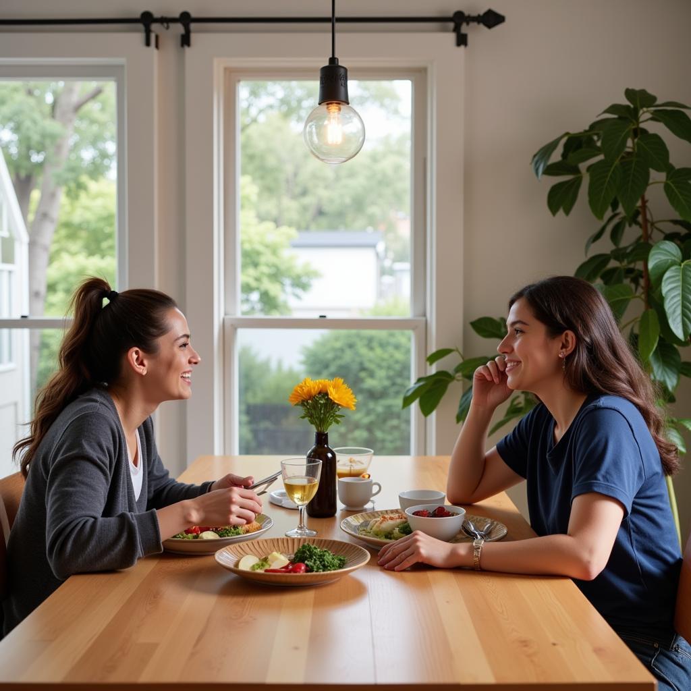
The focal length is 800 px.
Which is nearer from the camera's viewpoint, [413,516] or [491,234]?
[413,516]

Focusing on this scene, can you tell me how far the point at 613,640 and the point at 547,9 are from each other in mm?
2784

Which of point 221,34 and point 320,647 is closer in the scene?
point 320,647

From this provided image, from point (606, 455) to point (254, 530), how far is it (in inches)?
27.9

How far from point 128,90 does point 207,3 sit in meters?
0.47

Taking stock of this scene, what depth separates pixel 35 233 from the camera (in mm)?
3492

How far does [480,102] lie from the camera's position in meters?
3.26

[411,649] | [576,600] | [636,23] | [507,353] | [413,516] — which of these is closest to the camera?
[411,649]

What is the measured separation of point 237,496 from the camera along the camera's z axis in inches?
58.8

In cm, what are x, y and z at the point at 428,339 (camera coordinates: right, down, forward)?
(35, -2, 339)

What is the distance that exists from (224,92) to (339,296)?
39.2 inches

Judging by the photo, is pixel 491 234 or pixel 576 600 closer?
pixel 576 600

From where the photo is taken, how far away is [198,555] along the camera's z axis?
1.52 m

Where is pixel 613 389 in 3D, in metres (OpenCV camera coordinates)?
(0.56, 0.09, 1.68)

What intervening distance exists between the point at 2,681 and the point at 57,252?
109 inches

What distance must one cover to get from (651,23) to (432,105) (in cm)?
93

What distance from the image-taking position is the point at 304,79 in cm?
340

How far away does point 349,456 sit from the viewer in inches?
78.6

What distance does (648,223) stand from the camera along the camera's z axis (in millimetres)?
3152

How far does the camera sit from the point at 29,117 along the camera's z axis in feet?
11.3

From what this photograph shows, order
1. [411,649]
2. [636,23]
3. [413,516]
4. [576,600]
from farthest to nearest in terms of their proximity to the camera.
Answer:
1. [636,23]
2. [413,516]
3. [576,600]
4. [411,649]

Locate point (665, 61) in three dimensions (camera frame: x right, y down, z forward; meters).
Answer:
(1.29, -1.15, 3.23)

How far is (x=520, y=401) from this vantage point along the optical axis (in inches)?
125
